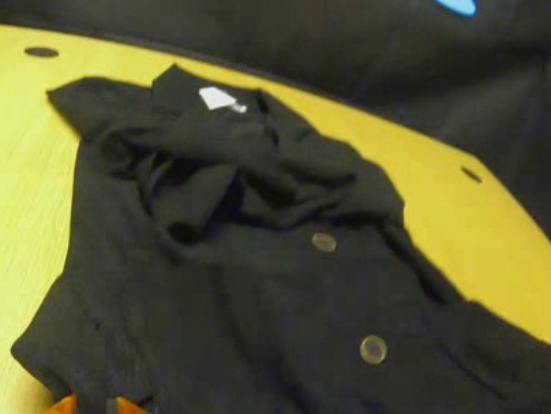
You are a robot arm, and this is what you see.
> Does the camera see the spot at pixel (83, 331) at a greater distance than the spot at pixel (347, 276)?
nope
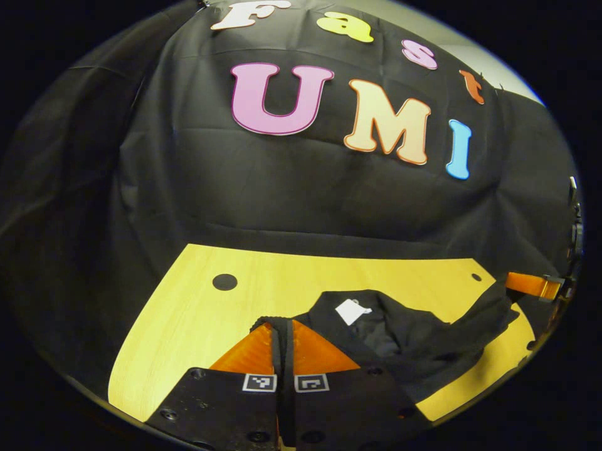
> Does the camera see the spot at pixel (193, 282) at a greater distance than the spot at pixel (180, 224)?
nope
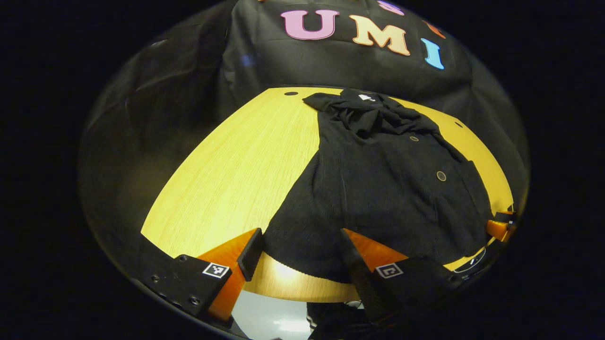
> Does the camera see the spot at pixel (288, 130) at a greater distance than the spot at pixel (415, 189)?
yep
